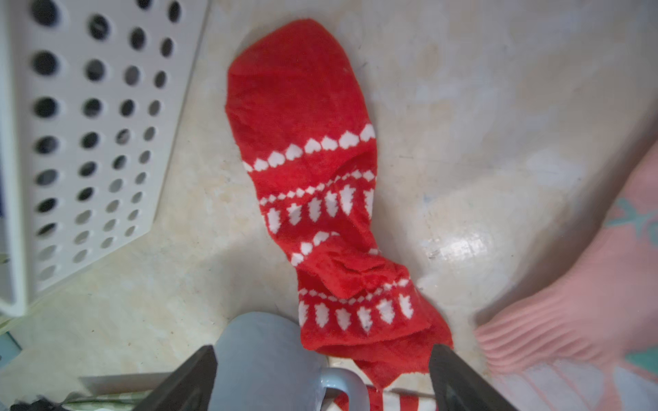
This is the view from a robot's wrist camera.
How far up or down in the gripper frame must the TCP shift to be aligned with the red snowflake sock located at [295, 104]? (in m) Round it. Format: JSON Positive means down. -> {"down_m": -0.08}
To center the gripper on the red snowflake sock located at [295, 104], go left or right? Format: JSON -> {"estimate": "left"}
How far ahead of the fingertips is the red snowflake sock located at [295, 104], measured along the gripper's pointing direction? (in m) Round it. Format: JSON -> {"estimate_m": 0.07}
